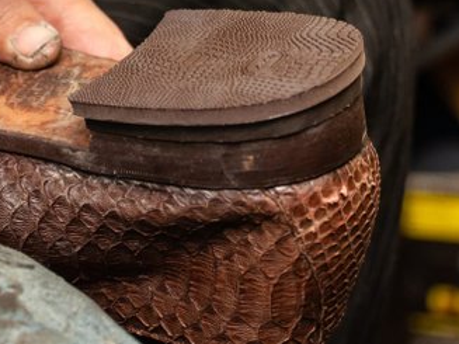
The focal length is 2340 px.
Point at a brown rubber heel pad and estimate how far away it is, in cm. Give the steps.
Pixel: (226, 69)
Edge pixels: (69, 97), (361, 47)
Size in pixels = √((361 - 69)² + (97 - 47)²) = 296 px
True size ≈ 9.0 cm
Distance = focal length · true size / size in pixels = 2340 · 9.0 / 296 = 71.1 cm
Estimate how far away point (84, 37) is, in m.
0.817
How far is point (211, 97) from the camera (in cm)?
69.6
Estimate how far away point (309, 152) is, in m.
0.700
